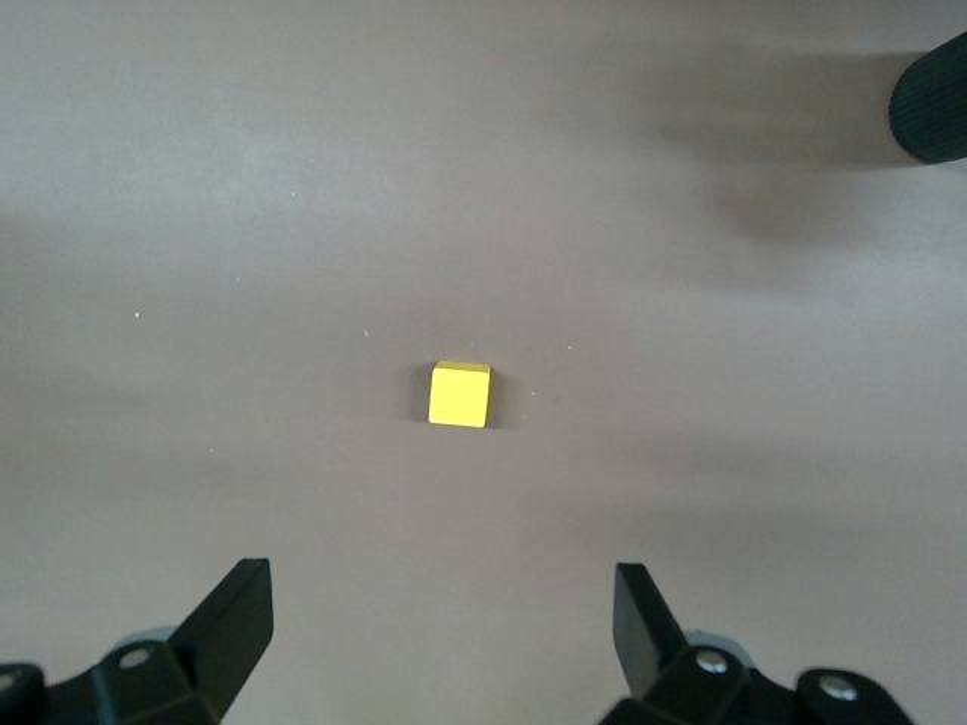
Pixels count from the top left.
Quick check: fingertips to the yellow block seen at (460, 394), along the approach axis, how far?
About 345 mm along the axis.
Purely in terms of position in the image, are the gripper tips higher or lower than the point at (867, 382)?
The gripper tips are lower in the image.
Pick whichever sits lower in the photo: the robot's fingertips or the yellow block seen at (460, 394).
The robot's fingertips are lower in the photo.
